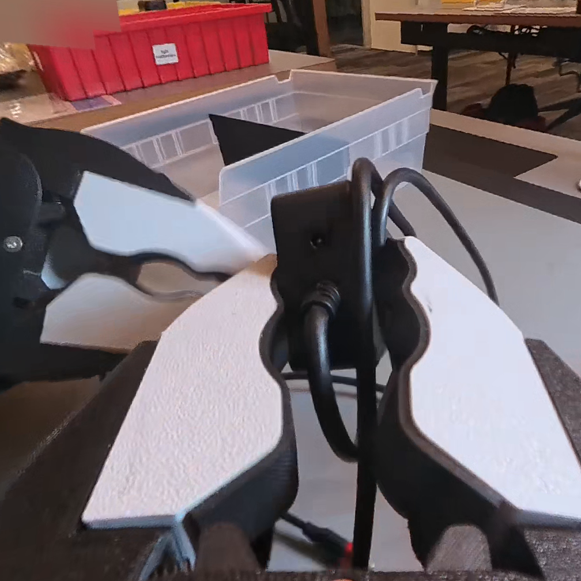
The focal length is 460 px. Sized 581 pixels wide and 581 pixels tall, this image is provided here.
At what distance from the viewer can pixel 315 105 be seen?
588mm

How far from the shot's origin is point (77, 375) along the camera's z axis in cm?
17.9

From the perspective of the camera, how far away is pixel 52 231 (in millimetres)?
182

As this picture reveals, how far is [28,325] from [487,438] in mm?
162

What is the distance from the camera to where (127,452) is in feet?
0.24

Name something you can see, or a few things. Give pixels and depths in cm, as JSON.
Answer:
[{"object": "small white label", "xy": [166, 54], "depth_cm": 85.1}]

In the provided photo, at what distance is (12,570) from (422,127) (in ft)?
1.63

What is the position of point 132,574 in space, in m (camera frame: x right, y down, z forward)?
(-0.018, 0.034, 0.059)

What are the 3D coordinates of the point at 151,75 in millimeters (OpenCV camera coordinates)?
(-239, -384, 858)

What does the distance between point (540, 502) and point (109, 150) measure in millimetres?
178

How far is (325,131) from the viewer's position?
37.0 centimetres

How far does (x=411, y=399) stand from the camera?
7.8cm

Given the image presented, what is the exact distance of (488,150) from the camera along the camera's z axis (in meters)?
0.56

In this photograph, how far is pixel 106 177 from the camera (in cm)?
18.2
